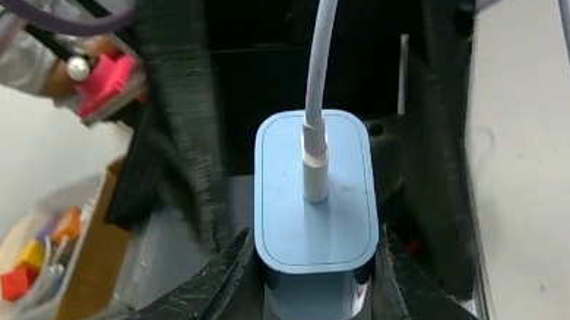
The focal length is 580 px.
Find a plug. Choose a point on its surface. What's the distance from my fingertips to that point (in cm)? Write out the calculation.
Where the fingertips would meet: pixel (318, 239), depth ≈ 14.9 cm
Plug: pixel (316, 247), depth ≈ 12.2 cm
Forward = object depth - fingertip depth = 12.2 - 14.9 = -2.7 cm
Right of the fingertips ≈ 0.0 cm
Down from the fingertips ≈ -0.2 cm
Total distance = √(forward² + right² + down²) = √((-2.7)² + 0.0² + (-0.2)²) = 2.7 cm
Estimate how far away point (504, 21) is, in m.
0.71
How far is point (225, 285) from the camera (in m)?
0.11
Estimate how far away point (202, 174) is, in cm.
15.7
